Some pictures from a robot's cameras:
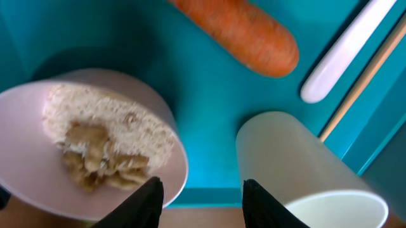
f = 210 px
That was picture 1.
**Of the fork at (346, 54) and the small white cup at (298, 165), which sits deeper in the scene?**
Between the fork at (346, 54) and the small white cup at (298, 165), the one lying at greater depth is the fork.

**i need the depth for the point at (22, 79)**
Looking through the camera, the point at (22, 79) is about 13.6 cm away.

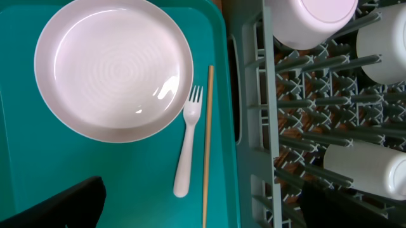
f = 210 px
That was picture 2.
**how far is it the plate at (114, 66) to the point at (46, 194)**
The point at (46, 194) lies at a distance from the plate at (114, 66) of about 18.5 cm.

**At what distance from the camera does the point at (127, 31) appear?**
From the lens, the point at (127, 31) is about 27.1 cm away.

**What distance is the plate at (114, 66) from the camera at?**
The camera sees the plate at (114, 66) at a depth of 27.0 cm.

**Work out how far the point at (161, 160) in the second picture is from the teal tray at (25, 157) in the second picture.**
Between the point at (161, 160) in the second picture and the teal tray at (25, 157) in the second picture, the distance is 16.6 cm.

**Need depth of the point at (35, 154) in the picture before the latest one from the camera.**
The point at (35, 154) in the picture before the latest one is at a depth of 14.4 cm.

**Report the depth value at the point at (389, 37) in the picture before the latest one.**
Relative to the camera, the point at (389, 37) in the picture before the latest one sits at a depth of 14.0 cm.

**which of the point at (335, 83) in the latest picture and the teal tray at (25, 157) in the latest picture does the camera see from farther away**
Checking the point at (335, 83) in the latest picture against the teal tray at (25, 157) in the latest picture, the farther from the camera turns out to be the point at (335, 83) in the latest picture.

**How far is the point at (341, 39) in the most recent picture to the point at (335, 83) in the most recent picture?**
The straight-line distance between the point at (341, 39) in the most recent picture and the point at (335, 83) in the most recent picture is 6.9 cm.

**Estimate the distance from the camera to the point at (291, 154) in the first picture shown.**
In camera coordinates, the point at (291, 154) in the first picture shown has a depth of 12.2 cm.

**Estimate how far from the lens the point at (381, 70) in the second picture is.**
Seen from the camera, the point at (381, 70) in the second picture lies at a depth of 29.4 cm.

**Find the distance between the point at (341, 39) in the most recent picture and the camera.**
Measured from the camera, the point at (341, 39) in the most recent picture is 32.6 cm away.

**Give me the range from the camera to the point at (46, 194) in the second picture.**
The point at (46, 194) in the second picture has a depth from the camera of 26.0 cm.

